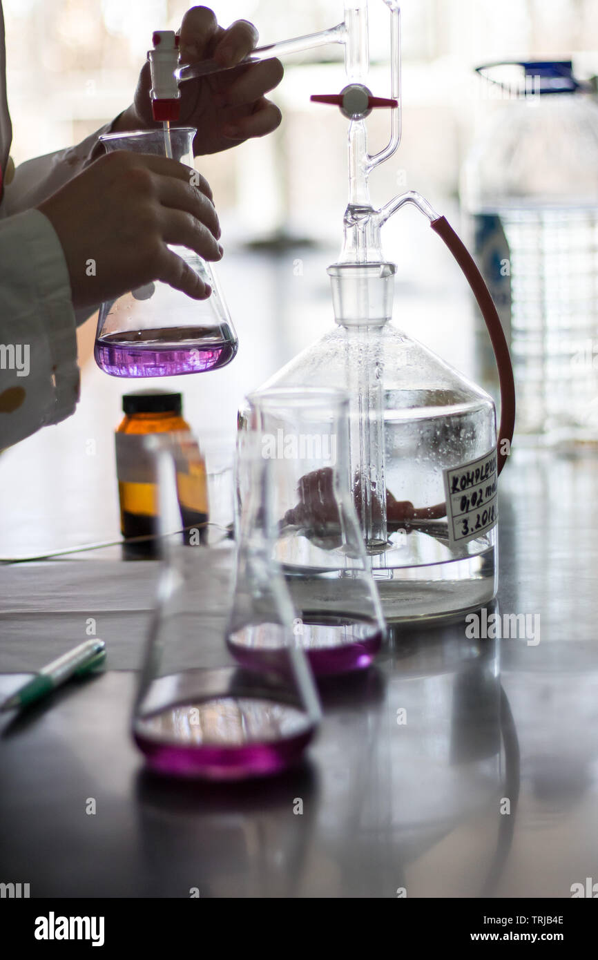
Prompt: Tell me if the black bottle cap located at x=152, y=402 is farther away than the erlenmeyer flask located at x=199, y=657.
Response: Yes.

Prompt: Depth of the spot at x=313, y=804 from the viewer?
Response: Maybe 685 mm.

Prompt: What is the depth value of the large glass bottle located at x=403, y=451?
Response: Estimated at 859 mm.

